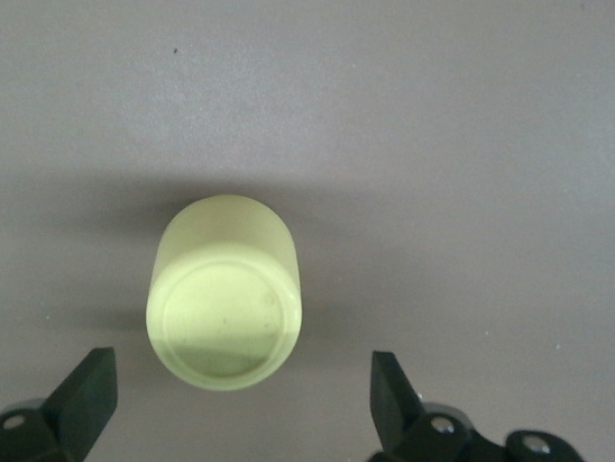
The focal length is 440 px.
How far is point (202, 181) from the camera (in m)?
0.232
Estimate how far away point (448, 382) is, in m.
0.258
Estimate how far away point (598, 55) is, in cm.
24.7
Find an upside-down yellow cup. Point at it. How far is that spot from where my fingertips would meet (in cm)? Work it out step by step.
Where the fingertips would meet: pixel (248, 361), depth ~ 16.4 cm
Upside-down yellow cup: pixel (226, 291), depth ~ 15.4 cm
Ahead = object depth - fingertip depth = 15.4 - 16.4 = -1.0 cm
Right of the fingertips ~ -0.7 cm
Down from the fingertips ~ -2.8 cm
Distance = sqrt(ahead**2 + right**2 + down**2) = sqrt((-1.0)**2 + (-0.7)**2 + (-2.8)**2) = 3.1 cm
